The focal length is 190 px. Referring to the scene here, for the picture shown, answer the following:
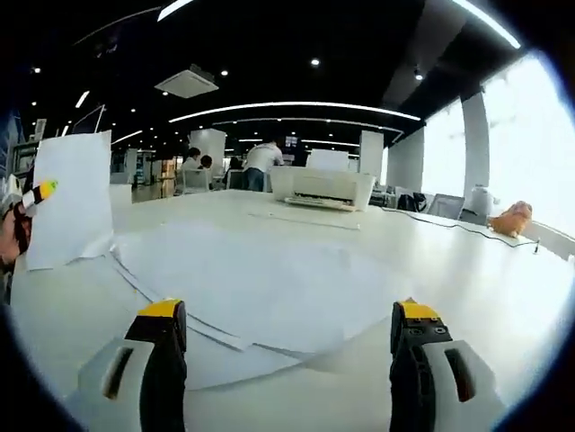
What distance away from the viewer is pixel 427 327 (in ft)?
0.204

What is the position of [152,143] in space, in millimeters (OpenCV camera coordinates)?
(-4132, -2285, 4334)

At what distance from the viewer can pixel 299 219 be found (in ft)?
1.672

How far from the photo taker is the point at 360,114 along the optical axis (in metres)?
4.406

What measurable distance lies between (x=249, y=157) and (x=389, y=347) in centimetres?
273.5

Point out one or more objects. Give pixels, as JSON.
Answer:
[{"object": "counter", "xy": [467, 296]}]

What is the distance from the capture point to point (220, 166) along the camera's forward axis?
5.853m

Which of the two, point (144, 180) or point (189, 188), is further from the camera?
point (144, 180)

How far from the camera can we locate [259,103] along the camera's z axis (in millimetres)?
3904

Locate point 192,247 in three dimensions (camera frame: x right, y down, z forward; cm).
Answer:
(-14.2, 4.2, 25.5)

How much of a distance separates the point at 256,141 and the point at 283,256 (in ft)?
20.060

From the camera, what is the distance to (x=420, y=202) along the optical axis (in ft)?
8.725

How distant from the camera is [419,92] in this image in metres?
2.346

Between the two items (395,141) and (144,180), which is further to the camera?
(395,141)

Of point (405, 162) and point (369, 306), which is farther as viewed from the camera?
point (405, 162)

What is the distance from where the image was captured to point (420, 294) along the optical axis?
167 mm

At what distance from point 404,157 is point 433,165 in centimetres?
186.7

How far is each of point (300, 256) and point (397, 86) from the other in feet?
12.883
